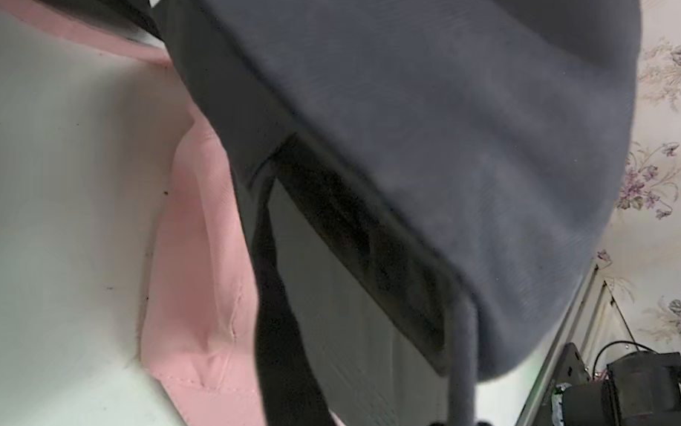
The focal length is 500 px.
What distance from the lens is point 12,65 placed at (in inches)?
12.09

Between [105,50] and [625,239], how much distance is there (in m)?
0.74

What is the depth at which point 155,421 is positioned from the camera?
0.30 m

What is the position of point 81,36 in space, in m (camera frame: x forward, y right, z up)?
(0.332, -0.146, 0.099)

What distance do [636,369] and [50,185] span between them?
48.8cm

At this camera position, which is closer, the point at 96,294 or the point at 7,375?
the point at 7,375

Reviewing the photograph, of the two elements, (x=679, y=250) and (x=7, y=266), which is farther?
(x=679, y=250)

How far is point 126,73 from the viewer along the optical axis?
34.6 cm

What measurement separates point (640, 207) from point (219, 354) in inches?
26.81

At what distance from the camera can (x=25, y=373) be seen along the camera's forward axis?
27.1 centimetres

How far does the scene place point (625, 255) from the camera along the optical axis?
750 mm

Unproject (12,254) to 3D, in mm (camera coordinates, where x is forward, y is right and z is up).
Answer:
(282, -148, -16)

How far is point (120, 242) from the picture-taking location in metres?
0.31

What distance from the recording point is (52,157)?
12.02 inches

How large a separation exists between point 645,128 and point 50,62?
0.71 m

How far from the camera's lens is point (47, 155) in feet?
1.00

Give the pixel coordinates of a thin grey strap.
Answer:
(461, 365)

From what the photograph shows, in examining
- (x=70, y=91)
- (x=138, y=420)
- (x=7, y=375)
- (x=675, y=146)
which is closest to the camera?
(x=7, y=375)
